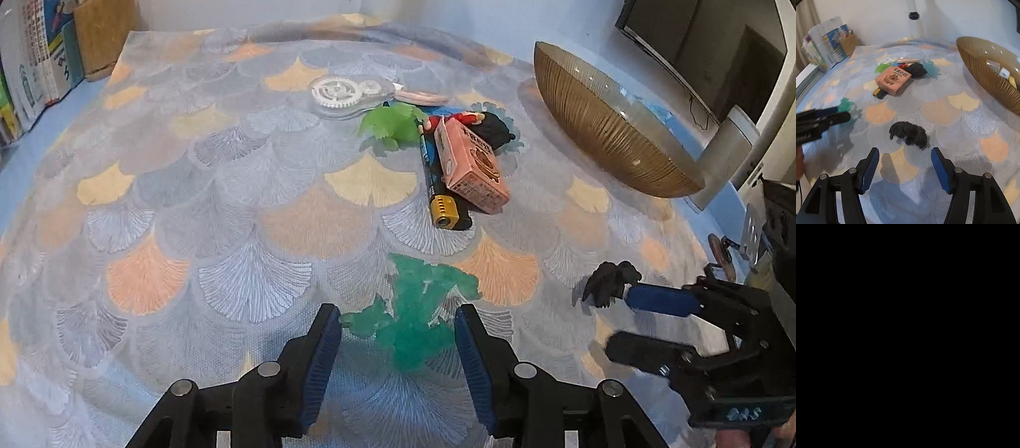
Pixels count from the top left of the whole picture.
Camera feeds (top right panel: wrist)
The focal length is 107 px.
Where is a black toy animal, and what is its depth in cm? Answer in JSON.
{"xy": [909, 133], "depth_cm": 12.2}
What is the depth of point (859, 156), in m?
0.14
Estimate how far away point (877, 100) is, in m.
0.19
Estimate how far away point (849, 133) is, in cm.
16.3
